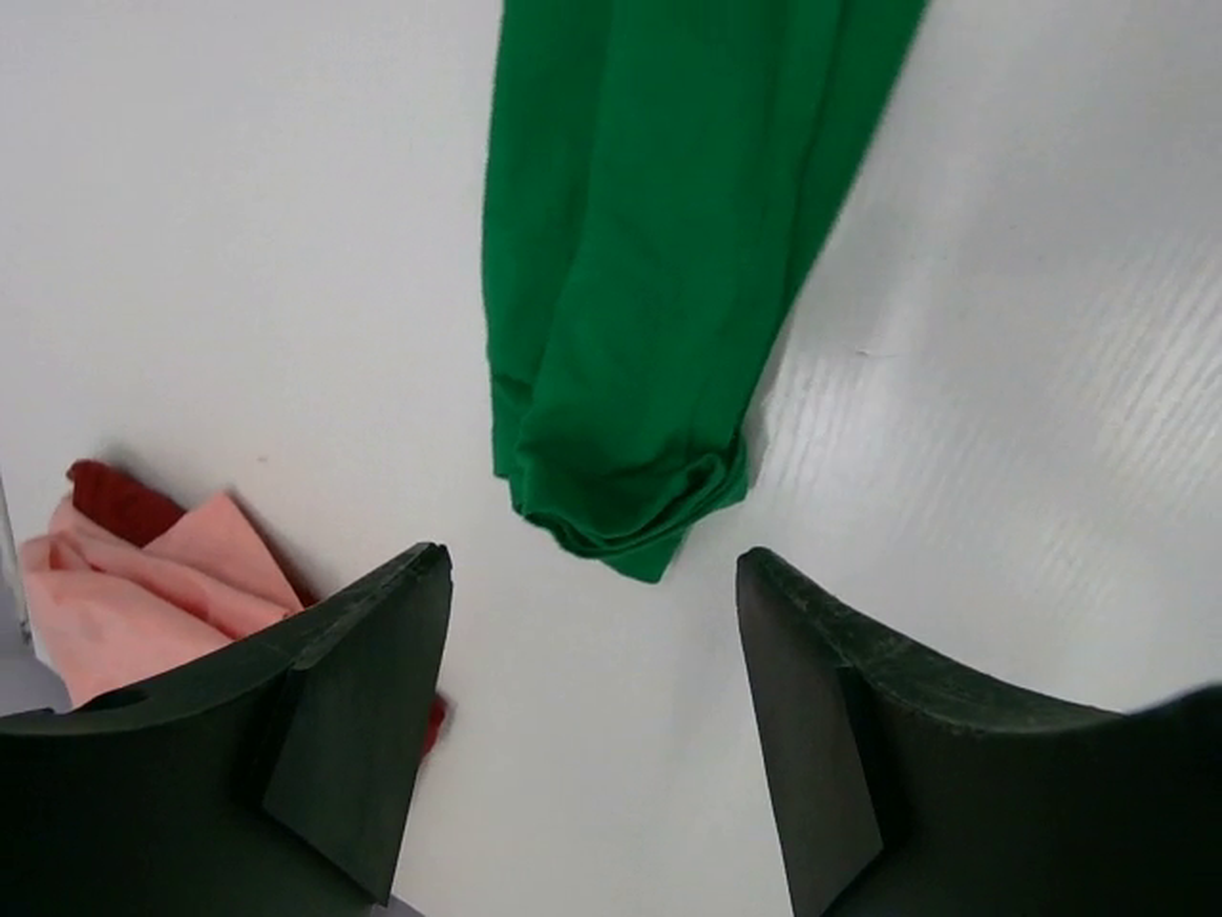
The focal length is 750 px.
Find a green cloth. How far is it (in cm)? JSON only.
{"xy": [676, 148], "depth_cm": 22.0}
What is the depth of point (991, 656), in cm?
25.4
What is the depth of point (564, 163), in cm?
24.3
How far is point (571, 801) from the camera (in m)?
0.37
